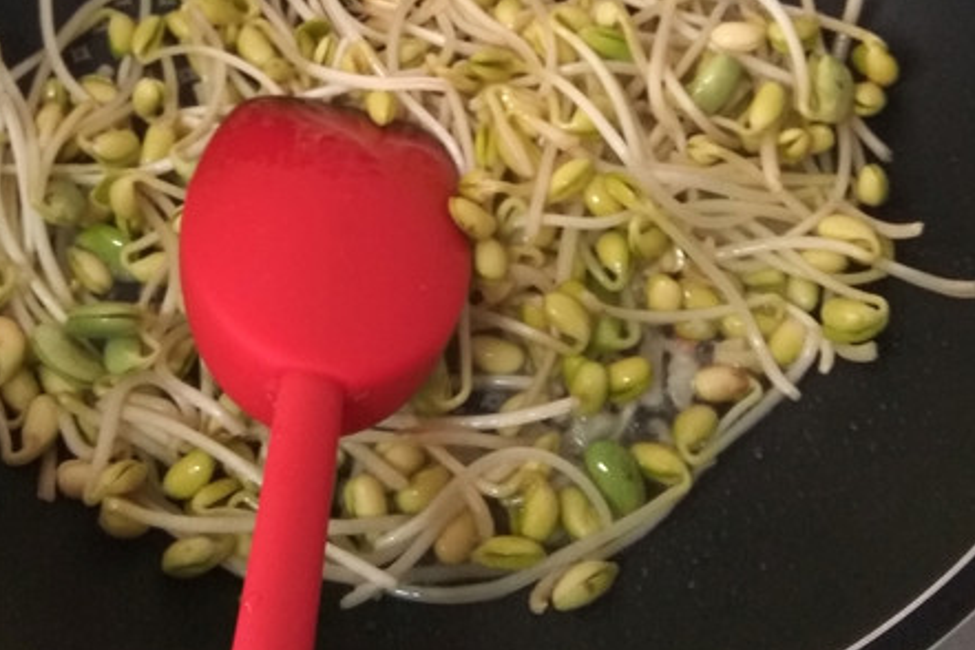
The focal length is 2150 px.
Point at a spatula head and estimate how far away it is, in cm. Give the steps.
Pixel: (319, 257)
Edge pixels: (279, 98), (368, 421)
Size in the image = √((368 − 279)² + (421 − 98)²) = 335 px
Physical size ≈ 7.5 cm
Depth = focal length × physical size ÷ size in the image = 2150 × 7.5 ÷ 335 = 48.1 cm
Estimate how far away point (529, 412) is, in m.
0.503
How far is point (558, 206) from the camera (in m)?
0.520
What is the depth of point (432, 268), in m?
0.487
